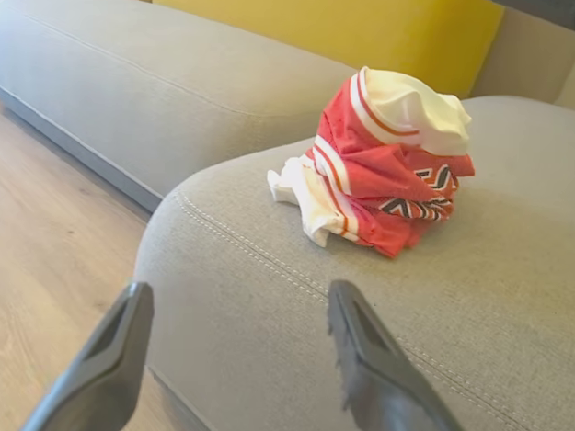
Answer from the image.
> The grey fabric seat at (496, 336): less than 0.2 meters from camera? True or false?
false
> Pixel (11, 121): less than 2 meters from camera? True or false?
true
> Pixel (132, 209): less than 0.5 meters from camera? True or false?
false
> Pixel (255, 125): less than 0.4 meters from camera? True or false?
false
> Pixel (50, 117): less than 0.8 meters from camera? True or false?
false
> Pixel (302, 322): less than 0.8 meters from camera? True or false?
true
